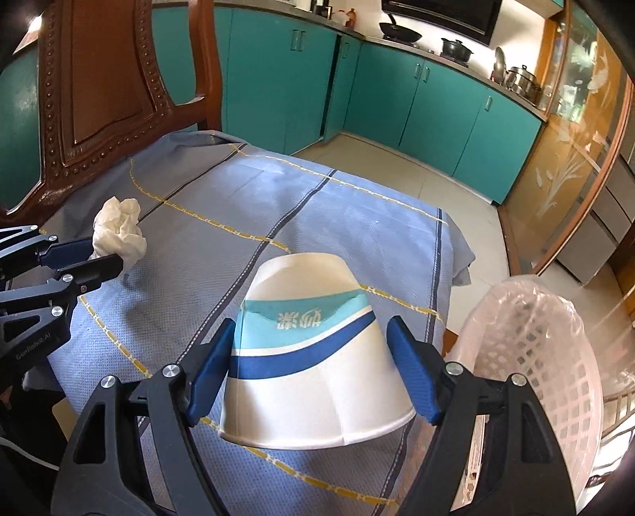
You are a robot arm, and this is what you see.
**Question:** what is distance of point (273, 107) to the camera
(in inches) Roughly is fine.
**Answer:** 34

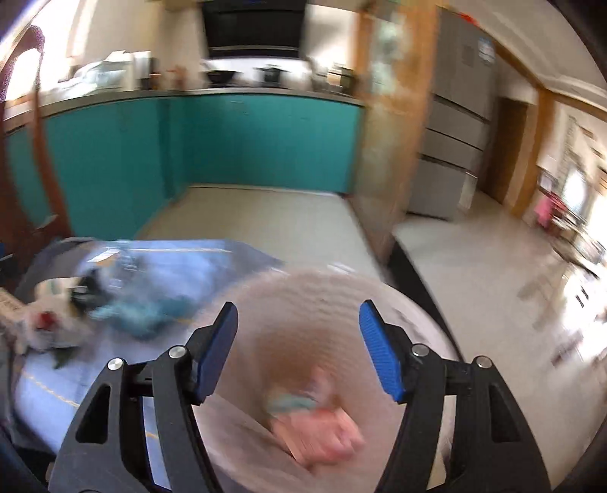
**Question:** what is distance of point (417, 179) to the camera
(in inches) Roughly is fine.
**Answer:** 61

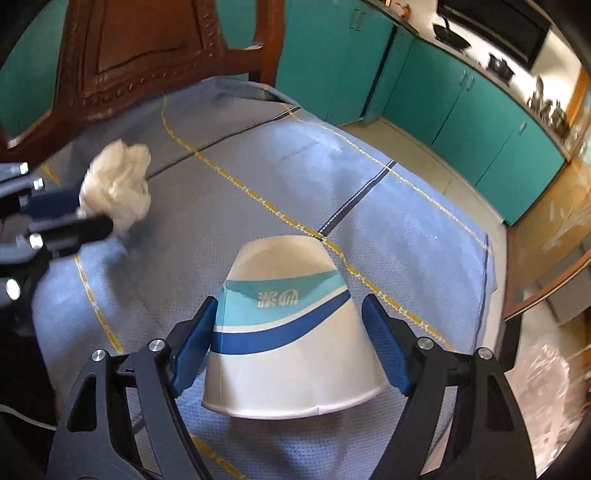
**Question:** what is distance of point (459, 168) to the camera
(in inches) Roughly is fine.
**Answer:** 47

